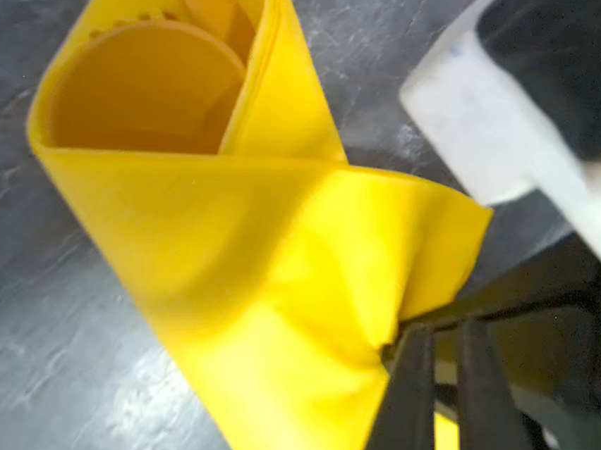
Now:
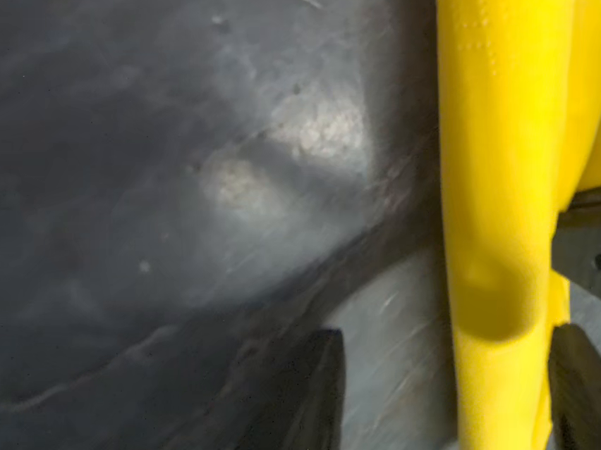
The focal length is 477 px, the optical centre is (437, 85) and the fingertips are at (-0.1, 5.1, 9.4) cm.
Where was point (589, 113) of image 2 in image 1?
[388, 256]
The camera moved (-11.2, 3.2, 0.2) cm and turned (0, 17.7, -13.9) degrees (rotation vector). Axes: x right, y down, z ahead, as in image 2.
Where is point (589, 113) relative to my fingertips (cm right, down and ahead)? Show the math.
Same point in image 1: (388, 256)
Lens distortion: small
With the camera's turn undone = (388, 256) rotated by (0, -17.7, 13.9) degrees = (185, 236)
Disparity in x = 185 - 589 = -404 px
Pixels from centre = 185 - 437 = -252 px
Depth = (focal length · move right - pixels from centre · move ahead) / disparity = (477 · (-11.2) - (-252) · 0.2) / (-404) = (-5342.4 - (-50.4)) / (-404) = -5292 / (-404) = 13.1 cm
Right of the camera = (x - centre x) · depth / focal length = (589 - 437) · 13.1 / 477 = 4.2 cm
Down from the camera = (y - centre y) · depth / focal length = (113 - 85) · 13.1 / 477 = 0.8 cm
From the fingertips = (right, down, depth) - fingertips = (4.2, 0.8, 13.1) - (-0.1, 5.1, 9.4) = (4.3, -4.3, 3.7) cm
Between the fingers? no
